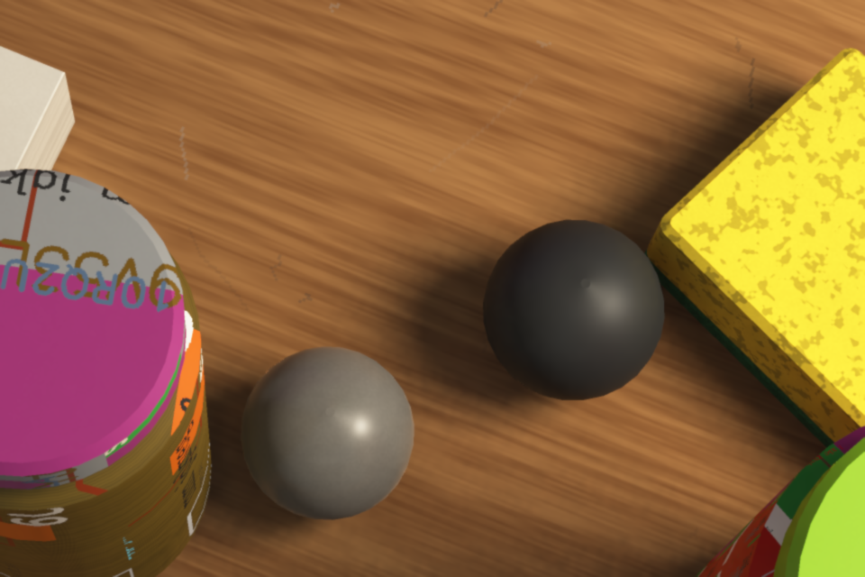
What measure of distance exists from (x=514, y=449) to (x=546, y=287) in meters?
0.050

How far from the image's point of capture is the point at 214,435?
56.3 centimetres

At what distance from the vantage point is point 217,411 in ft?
1.852

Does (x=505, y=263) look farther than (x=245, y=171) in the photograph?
No

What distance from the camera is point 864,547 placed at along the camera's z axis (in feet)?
1.389

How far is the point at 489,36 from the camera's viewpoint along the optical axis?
598mm

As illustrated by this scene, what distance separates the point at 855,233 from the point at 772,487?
6.5cm

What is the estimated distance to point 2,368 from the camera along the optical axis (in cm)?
42.7

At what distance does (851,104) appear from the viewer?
0.566 metres

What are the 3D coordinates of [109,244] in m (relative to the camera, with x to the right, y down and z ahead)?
(-0.060, -0.008, 0.436)

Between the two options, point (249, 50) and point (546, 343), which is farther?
point (249, 50)

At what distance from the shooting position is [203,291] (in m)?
0.573

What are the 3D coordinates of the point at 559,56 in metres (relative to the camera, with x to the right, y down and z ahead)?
(0.032, -0.059, 0.598)

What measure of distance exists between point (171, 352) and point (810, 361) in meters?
0.178

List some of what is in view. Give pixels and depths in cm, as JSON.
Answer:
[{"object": "ball", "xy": [573, 310], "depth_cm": 53.4}]

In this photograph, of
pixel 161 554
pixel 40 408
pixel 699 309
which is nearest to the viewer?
pixel 40 408

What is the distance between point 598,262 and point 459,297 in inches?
2.01

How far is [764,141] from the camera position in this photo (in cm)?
56.2
